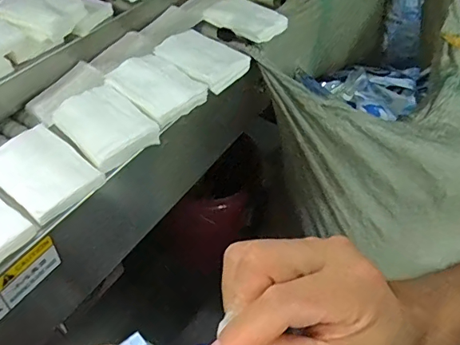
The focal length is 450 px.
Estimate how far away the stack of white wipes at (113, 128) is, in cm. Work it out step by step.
Opposite edges: (70, 97), (131, 158)
Physical span ≈ 8.9 cm
Span in pixels = √((131 - 70)² + (158 - 97)²) = 86 px
Distance = focal length × physical span / span in pixels = 450 × 8.9 / 86 = 46.6 cm
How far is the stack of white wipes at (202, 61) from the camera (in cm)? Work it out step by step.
Opposite edges: (169, 36), (236, 80)
Physical span ≈ 9.9 cm
Span in pixels = √((236 - 169)² + (80 - 36)²) = 80 px
Distance = focal length × physical span / span in pixels = 450 × 9.9 / 80 = 55.7 cm
